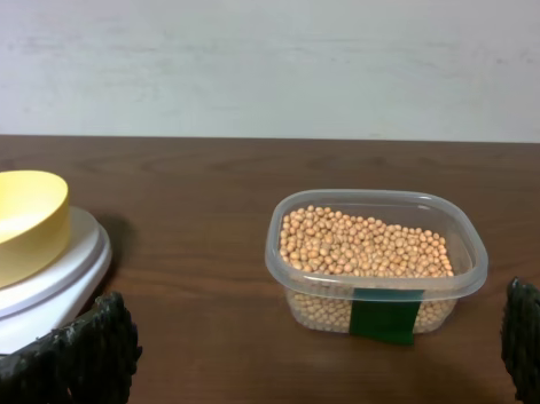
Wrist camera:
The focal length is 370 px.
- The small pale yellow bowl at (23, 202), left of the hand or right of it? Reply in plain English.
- With respect to the fingers, the small pale yellow bowl at (23, 202) is located on the left.
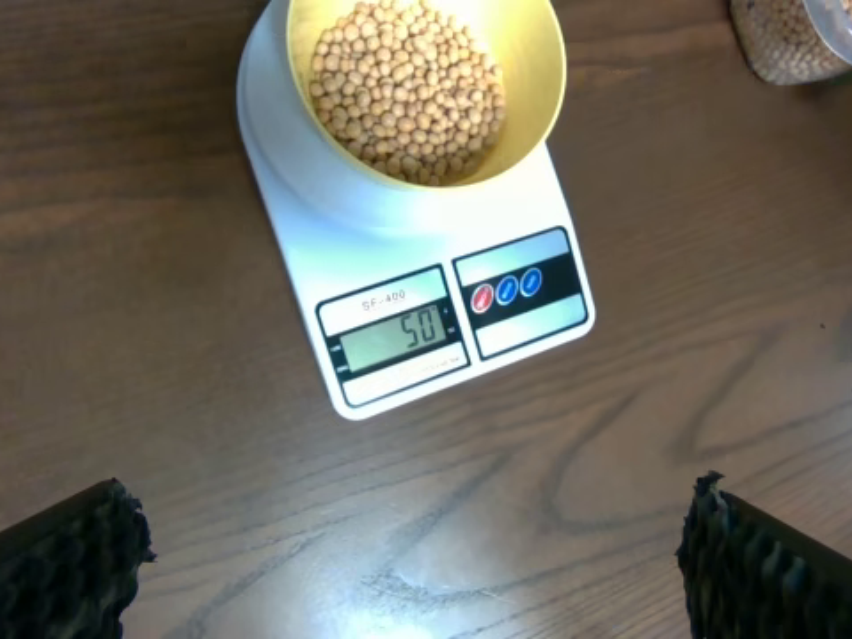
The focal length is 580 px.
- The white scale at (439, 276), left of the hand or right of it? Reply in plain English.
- With respect to the fingers, the white scale at (439, 276) is located on the right.
